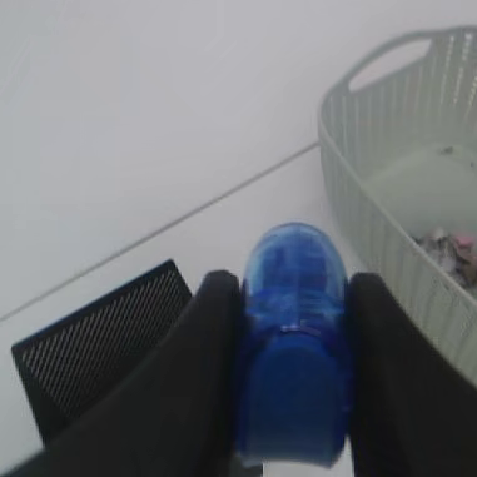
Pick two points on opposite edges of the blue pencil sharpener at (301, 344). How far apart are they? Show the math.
Actual span ~ 1.6 cm
Edge pixels: (243, 344), (347, 344)
Apparent span = 347 - 243 = 104 px
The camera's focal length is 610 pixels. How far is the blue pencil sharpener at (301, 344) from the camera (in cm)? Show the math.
Depth = focal length * actual span / apparent span = 610 * 1.6 / 104 = 9.4 cm
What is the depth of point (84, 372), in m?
0.28
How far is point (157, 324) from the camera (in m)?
0.29
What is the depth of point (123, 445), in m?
0.07
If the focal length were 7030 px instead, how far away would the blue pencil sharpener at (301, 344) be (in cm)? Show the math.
Depth = focal length * actual span / apparent span = 7030 * 1.6 / 104 = 108.2 cm
